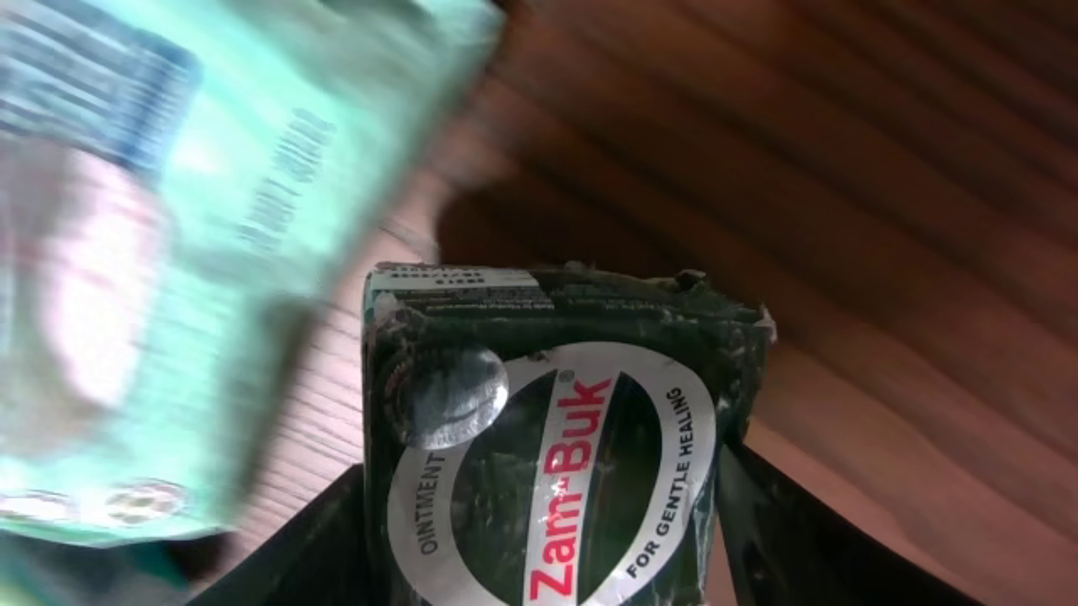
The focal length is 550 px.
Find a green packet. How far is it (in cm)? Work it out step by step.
Location: (563, 384)
Edge pixels: (366, 434), (721, 441)
Size in the image = sqrt((721 - 366)^2 + (441 - 434)^2) = 355 px
Real size ≈ 5.3 cm
Depth = focal length * real size / size in the image = 550 * 5.3 / 355 = 8.2 cm
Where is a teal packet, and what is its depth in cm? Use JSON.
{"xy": [219, 120], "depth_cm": 7.0}
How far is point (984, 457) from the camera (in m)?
0.116
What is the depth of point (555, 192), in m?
0.104
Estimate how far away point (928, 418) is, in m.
0.114
